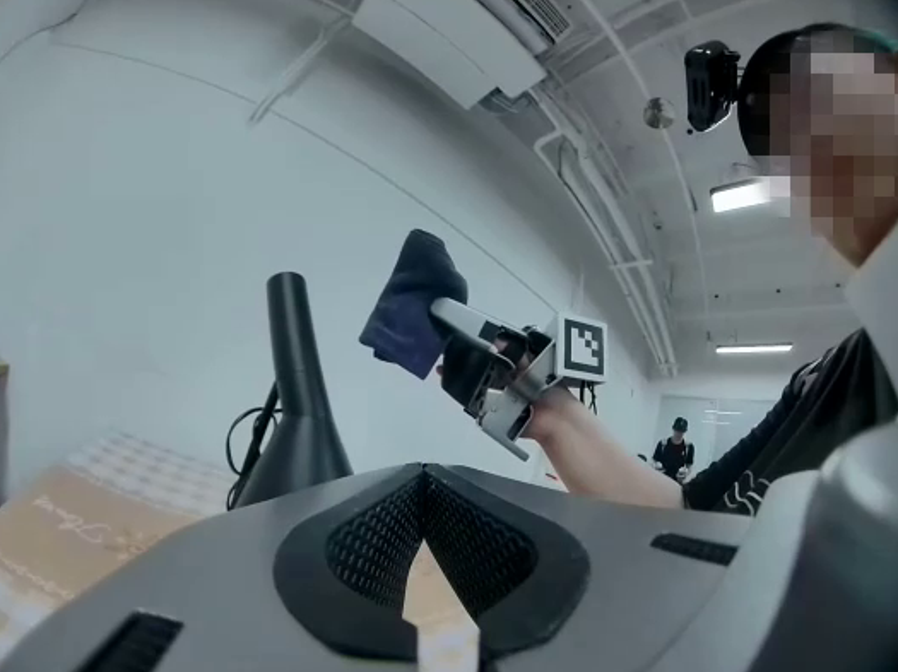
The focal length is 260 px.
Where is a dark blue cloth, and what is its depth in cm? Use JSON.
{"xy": [401, 332], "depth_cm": 27.4}
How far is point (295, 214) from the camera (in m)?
0.955
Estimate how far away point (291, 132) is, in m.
0.935
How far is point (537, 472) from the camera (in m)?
1.786
